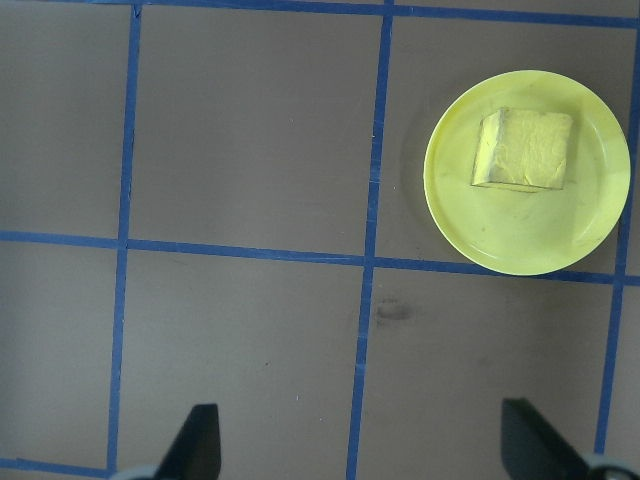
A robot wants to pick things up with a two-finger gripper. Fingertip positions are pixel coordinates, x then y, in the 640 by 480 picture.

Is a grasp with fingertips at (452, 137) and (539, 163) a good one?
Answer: No

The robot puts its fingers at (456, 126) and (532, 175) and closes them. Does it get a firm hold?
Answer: No

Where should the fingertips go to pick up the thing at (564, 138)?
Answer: [[509, 199], [525, 106]]

